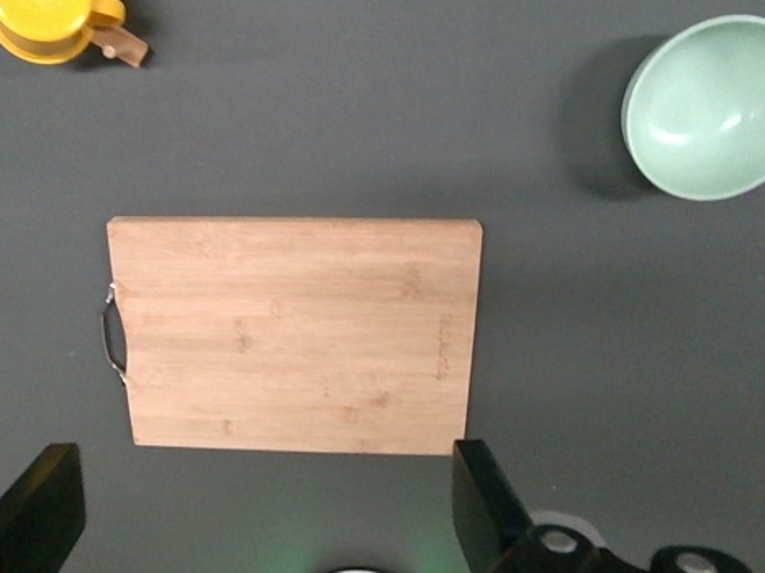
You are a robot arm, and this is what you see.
The distance from the fingertips to the cutting board at pixel (284,334) is 43 cm.
